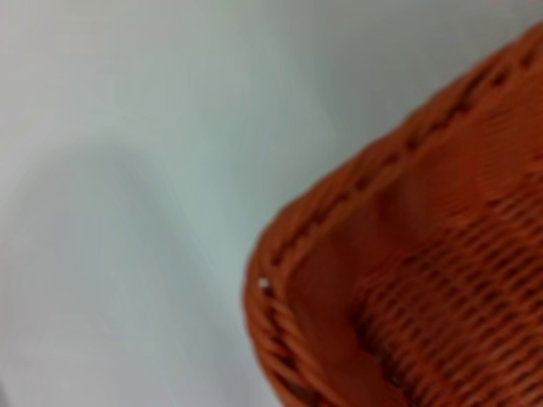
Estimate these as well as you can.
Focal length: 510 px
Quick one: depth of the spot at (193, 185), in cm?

25.8 cm

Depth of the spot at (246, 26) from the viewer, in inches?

10.3 in

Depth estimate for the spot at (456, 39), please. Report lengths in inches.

9.6 in

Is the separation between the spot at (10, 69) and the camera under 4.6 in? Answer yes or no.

no

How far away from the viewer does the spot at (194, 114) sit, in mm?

262 mm

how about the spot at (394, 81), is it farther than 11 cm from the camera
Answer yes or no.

yes

